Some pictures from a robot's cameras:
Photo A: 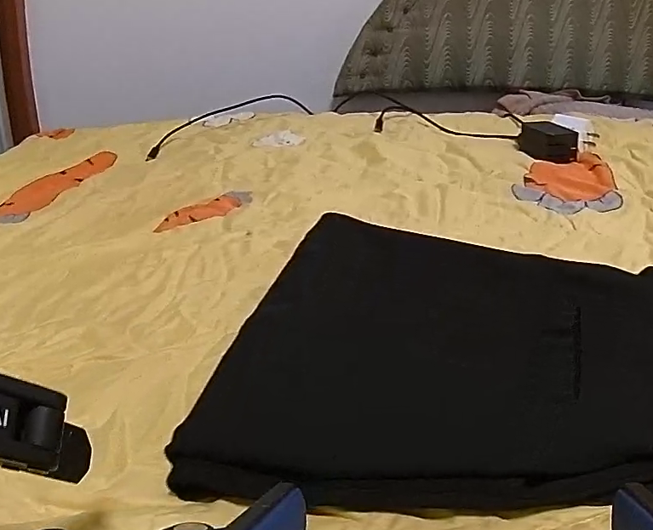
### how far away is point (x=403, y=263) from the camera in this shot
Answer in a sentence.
By my estimate, point (x=403, y=263) is 38.7 cm from the camera.

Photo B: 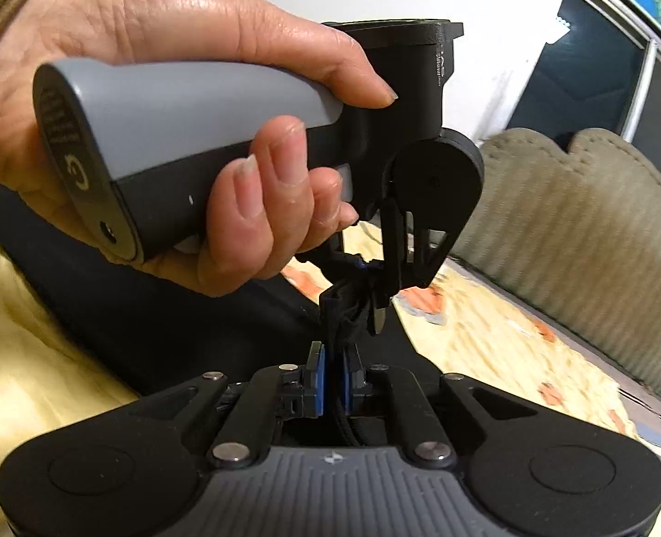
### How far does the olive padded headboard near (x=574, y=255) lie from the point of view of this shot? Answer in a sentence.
From where the picture was taken, the olive padded headboard near (x=574, y=255) is about 106.4 cm away.

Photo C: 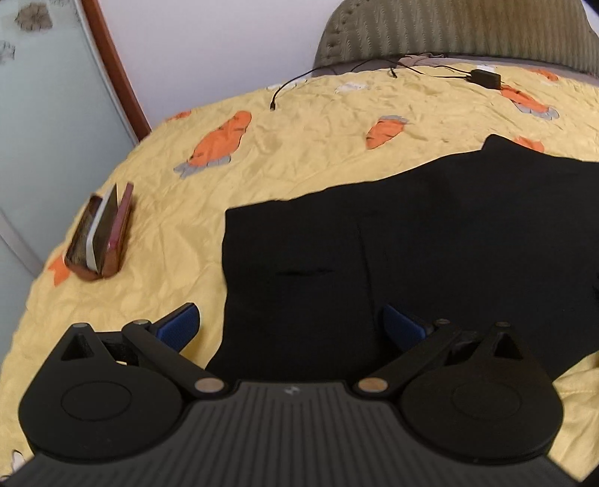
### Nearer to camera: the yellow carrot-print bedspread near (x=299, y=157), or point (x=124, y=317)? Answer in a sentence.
Of point (x=124, y=317) and the yellow carrot-print bedspread near (x=299, y=157), the one nearer the lens is point (x=124, y=317).

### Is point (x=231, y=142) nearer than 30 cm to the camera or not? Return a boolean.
false

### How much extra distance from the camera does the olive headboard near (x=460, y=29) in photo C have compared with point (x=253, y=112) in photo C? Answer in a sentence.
Compared with point (x=253, y=112) in photo C, the olive headboard near (x=460, y=29) in photo C is farther from the lens by 23.2 cm.

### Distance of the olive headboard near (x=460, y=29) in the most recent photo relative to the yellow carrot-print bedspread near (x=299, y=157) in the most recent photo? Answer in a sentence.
The segment joining the yellow carrot-print bedspread near (x=299, y=157) in the most recent photo and the olive headboard near (x=460, y=29) in the most recent photo has a length of 110.1 cm.

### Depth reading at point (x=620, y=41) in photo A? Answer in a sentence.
By my estimate, point (x=620, y=41) in photo A is 110.7 cm from the camera.

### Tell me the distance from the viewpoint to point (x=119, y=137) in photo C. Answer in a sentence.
The distance between the lens and point (x=119, y=137) in photo C is 91.8 cm.

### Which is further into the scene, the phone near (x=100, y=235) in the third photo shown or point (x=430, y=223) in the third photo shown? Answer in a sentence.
Between the phone near (x=100, y=235) in the third photo shown and point (x=430, y=223) in the third photo shown, the one lying at greater depth is the phone near (x=100, y=235) in the third photo shown.

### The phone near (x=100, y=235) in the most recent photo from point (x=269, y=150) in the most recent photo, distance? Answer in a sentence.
Going straight from the phone near (x=100, y=235) in the most recent photo to point (x=269, y=150) in the most recent photo covers 23.7 cm.

